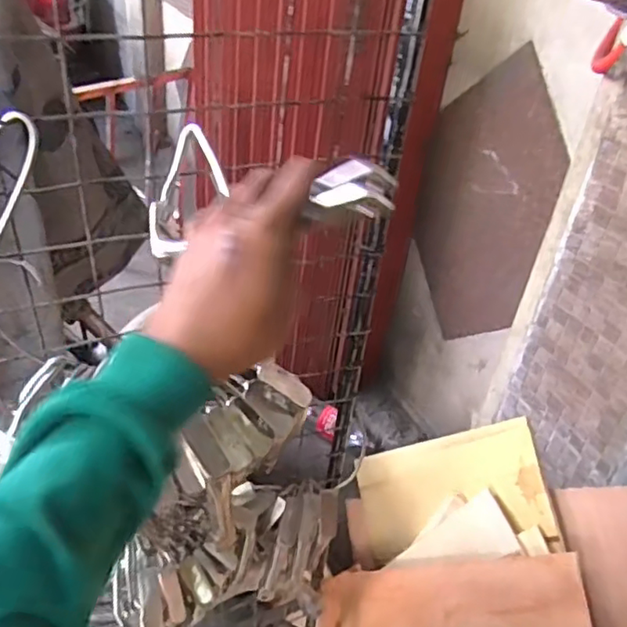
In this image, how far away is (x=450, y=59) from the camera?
1.594 m

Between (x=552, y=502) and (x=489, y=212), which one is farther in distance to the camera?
(x=489, y=212)

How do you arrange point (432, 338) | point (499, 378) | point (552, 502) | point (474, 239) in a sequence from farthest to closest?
point (432, 338) → point (474, 239) → point (499, 378) → point (552, 502)

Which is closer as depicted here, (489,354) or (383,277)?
(489,354)

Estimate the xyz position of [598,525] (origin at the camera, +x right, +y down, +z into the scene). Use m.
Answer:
(0.522, 0.389, 1.099)

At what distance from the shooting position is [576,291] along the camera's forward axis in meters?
1.232

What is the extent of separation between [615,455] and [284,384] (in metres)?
0.964

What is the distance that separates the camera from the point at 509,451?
3.996 ft

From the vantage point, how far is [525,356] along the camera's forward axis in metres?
1.395

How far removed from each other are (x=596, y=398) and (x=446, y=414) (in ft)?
2.395

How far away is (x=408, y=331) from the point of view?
195.6 cm

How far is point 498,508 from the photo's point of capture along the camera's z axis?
1.209 metres

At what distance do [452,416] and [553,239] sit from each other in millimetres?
818

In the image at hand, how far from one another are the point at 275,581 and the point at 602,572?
0.626 metres

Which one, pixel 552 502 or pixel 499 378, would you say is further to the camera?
pixel 499 378

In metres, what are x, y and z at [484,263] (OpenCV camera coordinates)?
(0.478, -0.140, 1.681)

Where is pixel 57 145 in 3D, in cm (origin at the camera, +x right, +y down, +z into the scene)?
(-37.2, -24.5, 87.1)

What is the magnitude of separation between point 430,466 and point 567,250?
0.573 metres

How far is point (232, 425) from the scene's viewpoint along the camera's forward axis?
1.748ft

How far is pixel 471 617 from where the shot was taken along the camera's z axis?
1.134m

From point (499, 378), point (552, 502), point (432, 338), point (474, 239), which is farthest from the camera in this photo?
point (432, 338)

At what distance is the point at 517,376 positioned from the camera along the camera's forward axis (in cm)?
143.0

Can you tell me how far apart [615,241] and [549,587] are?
0.639 metres
